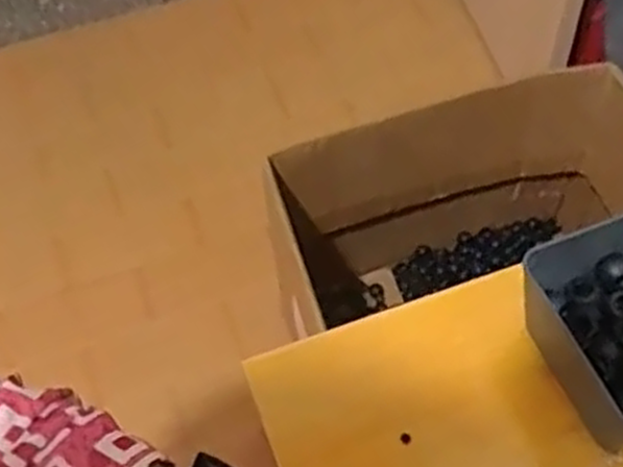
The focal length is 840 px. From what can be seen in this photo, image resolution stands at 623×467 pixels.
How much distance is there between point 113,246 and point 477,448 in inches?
29.45

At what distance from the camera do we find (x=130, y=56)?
3.911 ft

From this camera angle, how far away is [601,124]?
862 mm

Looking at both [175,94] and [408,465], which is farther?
[175,94]

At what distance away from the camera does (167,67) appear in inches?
46.92

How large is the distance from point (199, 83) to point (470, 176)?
1.559 ft

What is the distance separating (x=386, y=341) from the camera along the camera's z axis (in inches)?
15.26

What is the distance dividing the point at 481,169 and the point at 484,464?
1.803 feet

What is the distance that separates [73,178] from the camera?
3.569 feet

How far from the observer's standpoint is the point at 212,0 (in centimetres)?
125.9

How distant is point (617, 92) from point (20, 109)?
2.420 ft

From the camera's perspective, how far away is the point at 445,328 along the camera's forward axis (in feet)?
1.282

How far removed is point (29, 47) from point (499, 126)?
2.301ft

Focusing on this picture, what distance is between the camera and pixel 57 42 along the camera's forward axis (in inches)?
47.25

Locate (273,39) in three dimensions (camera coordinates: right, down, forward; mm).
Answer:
(-55, -284, 1246)

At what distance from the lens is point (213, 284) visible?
1004mm

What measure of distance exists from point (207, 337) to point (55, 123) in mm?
364

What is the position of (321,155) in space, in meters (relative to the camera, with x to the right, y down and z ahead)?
(0.010, -0.070, 0.769)

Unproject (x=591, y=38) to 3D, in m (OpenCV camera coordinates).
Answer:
(0.365, -0.254, 1.100)
